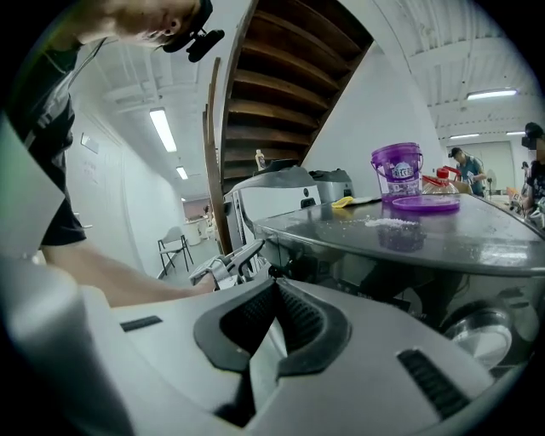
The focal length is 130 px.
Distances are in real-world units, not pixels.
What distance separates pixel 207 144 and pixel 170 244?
216.4 centimetres

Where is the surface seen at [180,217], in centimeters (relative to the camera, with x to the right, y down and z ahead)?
(-296.5, 1.8, 351.0)

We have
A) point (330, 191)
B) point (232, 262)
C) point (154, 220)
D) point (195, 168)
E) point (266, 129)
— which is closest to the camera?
point (232, 262)

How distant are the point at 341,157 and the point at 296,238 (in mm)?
1563

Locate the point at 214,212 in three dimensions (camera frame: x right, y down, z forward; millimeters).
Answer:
(-779, -59, 1566)

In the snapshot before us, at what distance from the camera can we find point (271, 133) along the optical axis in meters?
1.354

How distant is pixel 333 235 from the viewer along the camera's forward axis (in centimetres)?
16.2

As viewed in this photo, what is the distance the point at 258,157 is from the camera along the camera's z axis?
2.980 feet

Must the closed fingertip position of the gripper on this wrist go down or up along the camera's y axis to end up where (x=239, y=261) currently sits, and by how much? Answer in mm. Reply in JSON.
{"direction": "down", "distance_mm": 49}

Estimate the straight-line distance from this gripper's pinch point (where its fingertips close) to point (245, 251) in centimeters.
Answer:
19.4

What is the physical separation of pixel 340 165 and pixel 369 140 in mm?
438

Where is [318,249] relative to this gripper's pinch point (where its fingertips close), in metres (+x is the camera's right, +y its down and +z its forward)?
(0.060, -0.013, 0.046)

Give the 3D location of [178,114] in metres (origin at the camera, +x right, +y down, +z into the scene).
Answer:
(-1.566, -1.667, 1.465)

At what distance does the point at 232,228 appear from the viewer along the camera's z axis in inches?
37.63

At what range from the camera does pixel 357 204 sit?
36.1 centimetres

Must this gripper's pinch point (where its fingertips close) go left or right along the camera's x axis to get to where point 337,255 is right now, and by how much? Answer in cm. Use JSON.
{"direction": "right", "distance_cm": 7.5}

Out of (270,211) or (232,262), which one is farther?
(270,211)

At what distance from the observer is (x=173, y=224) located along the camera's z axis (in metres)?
2.945

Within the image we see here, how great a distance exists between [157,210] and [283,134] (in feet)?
9.248

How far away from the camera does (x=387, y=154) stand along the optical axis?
277 mm

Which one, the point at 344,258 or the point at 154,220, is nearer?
the point at 344,258

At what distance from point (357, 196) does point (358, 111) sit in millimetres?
953

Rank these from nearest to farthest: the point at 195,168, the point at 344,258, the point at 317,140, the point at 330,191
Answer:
the point at 344,258
the point at 330,191
the point at 317,140
the point at 195,168

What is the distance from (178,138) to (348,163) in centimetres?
311.4

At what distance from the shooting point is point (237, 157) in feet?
4.681

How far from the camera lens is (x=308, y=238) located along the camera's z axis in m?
0.171

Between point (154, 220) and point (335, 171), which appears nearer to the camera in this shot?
point (335, 171)
